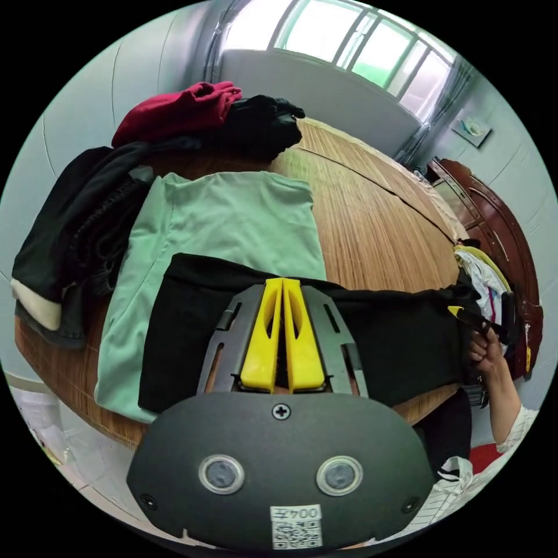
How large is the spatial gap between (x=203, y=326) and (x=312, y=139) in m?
0.936

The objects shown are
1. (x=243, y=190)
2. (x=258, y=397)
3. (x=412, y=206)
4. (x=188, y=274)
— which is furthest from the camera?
(x=412, y=206)

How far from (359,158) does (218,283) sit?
1.037 metres

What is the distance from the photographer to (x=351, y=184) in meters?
0.487

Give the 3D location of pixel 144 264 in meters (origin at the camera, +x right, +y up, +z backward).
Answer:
(-0.189, 0.027, -0.180)

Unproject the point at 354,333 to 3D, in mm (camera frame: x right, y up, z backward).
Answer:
(114, -76, -230)

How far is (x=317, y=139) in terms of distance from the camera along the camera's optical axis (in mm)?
659

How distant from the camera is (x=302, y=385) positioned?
61mm

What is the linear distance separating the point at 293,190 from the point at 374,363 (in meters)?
0.364

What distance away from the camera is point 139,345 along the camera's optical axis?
5.65 inches

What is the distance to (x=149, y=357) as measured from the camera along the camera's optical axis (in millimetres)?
140

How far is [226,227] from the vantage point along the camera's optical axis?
0.826 feet

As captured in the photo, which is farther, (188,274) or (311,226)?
(311,226)

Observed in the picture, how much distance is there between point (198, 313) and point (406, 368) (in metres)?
0.362

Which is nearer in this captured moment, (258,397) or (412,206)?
(258,397)

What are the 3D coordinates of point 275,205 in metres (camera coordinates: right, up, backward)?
(-0.009, 0.159, -0.309)

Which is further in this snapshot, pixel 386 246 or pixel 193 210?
pixel 386 246

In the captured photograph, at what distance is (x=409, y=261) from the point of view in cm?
40.4

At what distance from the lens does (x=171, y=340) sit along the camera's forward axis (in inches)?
6.06

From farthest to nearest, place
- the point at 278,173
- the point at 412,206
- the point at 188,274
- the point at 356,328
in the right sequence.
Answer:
the point at 412,206 → the point at 278,173 → the point at 356,328 → the point at 188,274

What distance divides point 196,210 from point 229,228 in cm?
7.6

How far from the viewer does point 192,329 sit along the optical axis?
168 millimetres

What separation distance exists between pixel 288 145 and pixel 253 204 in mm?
253
